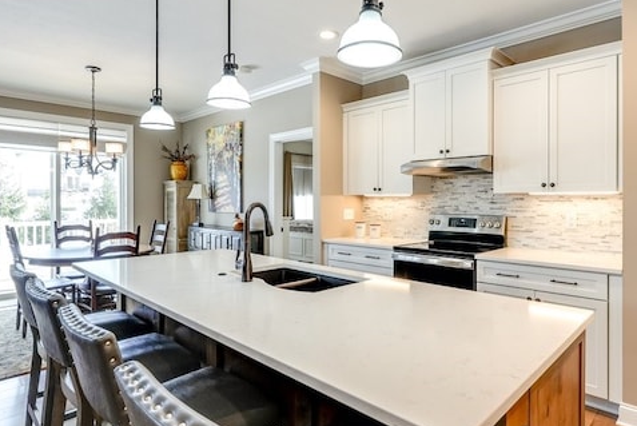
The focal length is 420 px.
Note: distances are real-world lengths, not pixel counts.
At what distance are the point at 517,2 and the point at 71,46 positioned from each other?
3.80 meters

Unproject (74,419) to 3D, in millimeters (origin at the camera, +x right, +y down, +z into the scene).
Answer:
(-1435, 1222, 2599)

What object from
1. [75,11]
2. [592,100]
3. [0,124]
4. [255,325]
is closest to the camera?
[255,325]

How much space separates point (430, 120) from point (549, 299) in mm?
1720

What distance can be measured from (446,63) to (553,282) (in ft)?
6.28

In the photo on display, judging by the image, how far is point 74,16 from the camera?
129 inches

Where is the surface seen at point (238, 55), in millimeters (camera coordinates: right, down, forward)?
(-761, -1523, 4041)

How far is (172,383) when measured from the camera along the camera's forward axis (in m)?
1.50

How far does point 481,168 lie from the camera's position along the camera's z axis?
10.4 feet

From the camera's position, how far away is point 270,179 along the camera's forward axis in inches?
205

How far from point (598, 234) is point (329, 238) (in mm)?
2362

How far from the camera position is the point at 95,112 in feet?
20.4

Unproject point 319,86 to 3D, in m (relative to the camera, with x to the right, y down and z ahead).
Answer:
(0.02, -1.29, 4.20)

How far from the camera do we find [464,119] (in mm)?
3287

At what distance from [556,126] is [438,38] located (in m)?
1.28

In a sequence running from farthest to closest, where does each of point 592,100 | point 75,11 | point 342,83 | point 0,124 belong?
point 0,124 → point 342,83 → point 75,11 → point 592,100

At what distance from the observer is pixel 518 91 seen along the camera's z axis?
3.01 m

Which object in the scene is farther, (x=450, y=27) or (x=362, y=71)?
(x=362, y=71)

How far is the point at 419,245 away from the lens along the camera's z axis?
3.56 metres

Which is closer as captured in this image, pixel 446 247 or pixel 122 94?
pixel 446 247

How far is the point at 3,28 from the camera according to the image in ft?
11.7

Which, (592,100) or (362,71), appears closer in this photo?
(592,100)

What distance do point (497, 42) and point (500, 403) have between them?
3344mm
